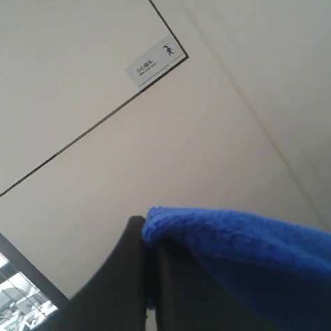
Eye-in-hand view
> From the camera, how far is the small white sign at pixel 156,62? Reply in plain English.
Seen from the camera, the small white sign at pixel 156,62 lies at a depth of 87.1 cm.
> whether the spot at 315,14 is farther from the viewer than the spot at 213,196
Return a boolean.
False
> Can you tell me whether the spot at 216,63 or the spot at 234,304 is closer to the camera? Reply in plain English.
Between the spot at 234,304 and the spot at 216,63, the nearer to the camera turns out to be the spot at 234,304.
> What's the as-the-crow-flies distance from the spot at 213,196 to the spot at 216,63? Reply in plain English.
The real-world distance between the spot at 213,196 and the spot at 216,63 is approximately 38.7 cm.
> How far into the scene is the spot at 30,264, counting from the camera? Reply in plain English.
The camera's distance to the spot at 30,264 comes out to 105.4 cm.
